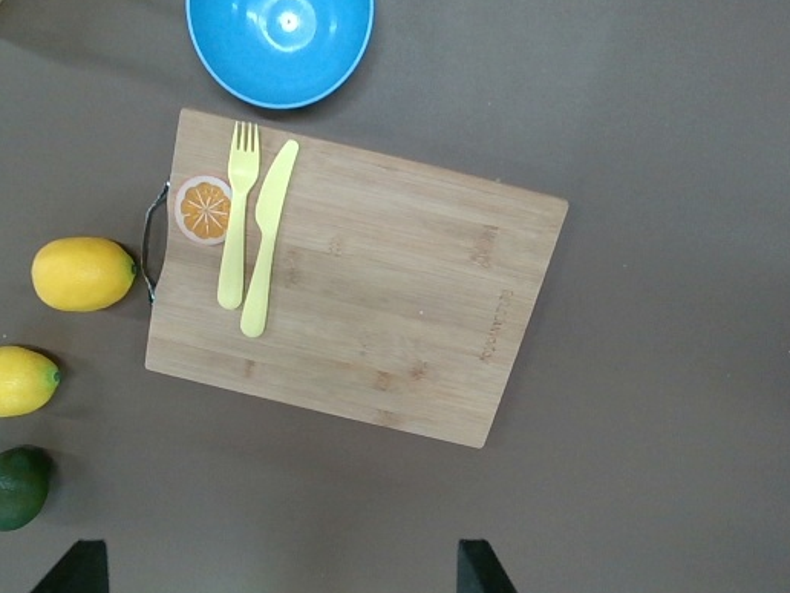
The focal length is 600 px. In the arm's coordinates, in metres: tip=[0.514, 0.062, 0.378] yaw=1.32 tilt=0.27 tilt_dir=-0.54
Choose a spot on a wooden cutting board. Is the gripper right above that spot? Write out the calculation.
Wooden cutting board: pixel (411, 267)
Where the gripper would land: (342, 253)
Gap right in the picture: about 0.059 m
Gap up in the picture: about -0.012 m
Picture right, in the arm's axes = (cos(yaw), sin(yaw)) = (cos(1.32), sin(1.32)) = (0.248, 0.969)
Picture up, in the arm's axes = (-sin(yaw), cos(yaw)) = (-0.969, 0.248)
Move = gap right * picture right + gap up * picture up = 0.059 * (0.248, 0.969) + (-0.012) * (-0.969, 0.248) = (0.026, 0.054) m
New position = tip + move = (0.514, 0.062) + (0.026, 0.054) = (0.540, 0.116) m
Distance to move = sqrt(0.026^2 + 0.054^2) = 0.060 m
Lined up (within 0.02 m)? 0.060 >= 0.02, so no
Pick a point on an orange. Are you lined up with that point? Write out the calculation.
Orange: pixel (202, 199)
Where the gripper would land: (342, 253)
Gap right in the picture: about -0.117 m
Gap up in the picture: about 0.047 m
Picture right, in the arm's axes = (cos(yaw), sin(yaw)) = (cos(1.32), sin(1.32)) = (0.248, 0.969)
Picture up, in the arm's axes = (-sin(yaw), cos(yaw)) = (-0.969, 0.248)
Move = gap right * picture right + gap up * picture up = -0.117 * (0.248, 0.969) + 0.047 * (-0.969, 0.248) = (-0.075, -0.102) m
New position = tip + move = (0.514, 0.062) + (-0.075, -0.102) = (0.439, -0.040) m
Distance to move = sqrt((-0.075)^2 + (-0.102)^2) = 0.127 m
Lined up (within 0.02 m)? 0.127 >= 0.02, so no
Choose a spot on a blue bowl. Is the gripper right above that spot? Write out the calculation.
Blue bowl: pixel (277, 22)
Where the gripper would land: (342, 253)
Gap right in the picture: about -0.050 m
Gap up in the picture: about 0.182 m
Picture right, in the arm's axes = (cos(yaw), sin(yaw)) = (cos(1.32), sin(1.32)) = (0.248, 0.969)
Picture up, in the arm's axes = (-sin(yaw), cos(yaw)) = (-0.969, 0.248)
Move = gap right * picture right + gap up * picture up = -0.050 * (0.248, 0.969) + 0.182 * (-0.969, 0.248) = (-0.189, -0.003) m
New position = tip + move = (0.514, 0.062) + (-0.189, -0.003) = (0.325, 0.059) m
Distance to move = sqrt((-0.189)^2 + (-0.003)^2) = 0.189 m
Lined up (within 0.02 m)? 0.189 >= 0.02, so no
